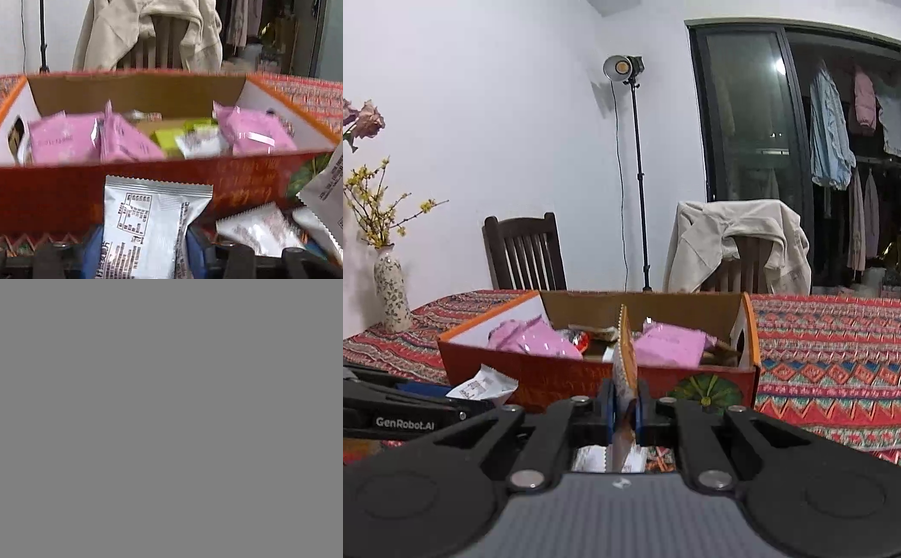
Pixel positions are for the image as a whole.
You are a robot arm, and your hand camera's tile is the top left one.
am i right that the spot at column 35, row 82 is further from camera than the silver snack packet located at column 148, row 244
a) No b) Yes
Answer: b)
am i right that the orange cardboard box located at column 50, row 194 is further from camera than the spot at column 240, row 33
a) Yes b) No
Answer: b)
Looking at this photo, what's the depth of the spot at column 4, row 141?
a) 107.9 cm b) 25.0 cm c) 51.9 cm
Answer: b)
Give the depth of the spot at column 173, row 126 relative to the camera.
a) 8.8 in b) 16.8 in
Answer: b)
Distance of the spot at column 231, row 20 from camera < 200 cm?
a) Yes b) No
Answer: b)
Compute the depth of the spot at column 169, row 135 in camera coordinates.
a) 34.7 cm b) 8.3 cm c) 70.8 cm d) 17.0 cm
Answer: a)
